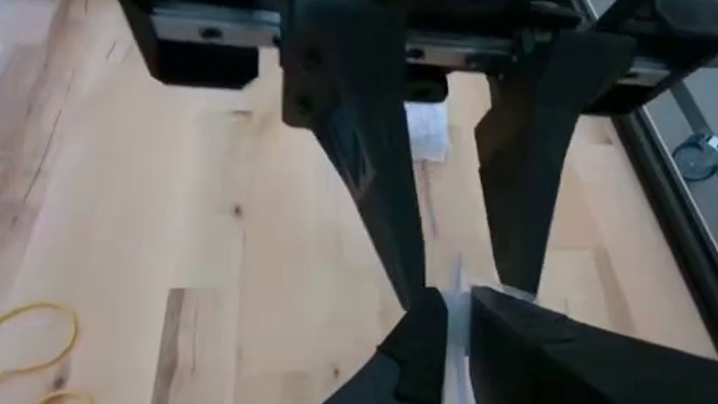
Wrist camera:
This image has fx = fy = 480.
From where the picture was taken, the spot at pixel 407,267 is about 13 cm away.
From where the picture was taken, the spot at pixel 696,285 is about 32 cm away.
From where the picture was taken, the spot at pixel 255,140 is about 38 cm away.
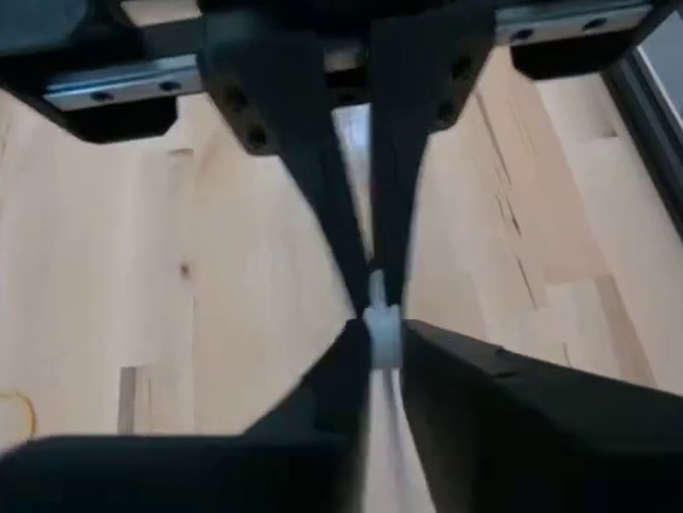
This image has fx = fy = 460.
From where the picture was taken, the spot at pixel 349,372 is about 8 cm away.
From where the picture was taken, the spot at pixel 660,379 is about 26 cm away.
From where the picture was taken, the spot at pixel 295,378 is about 27 cm away.
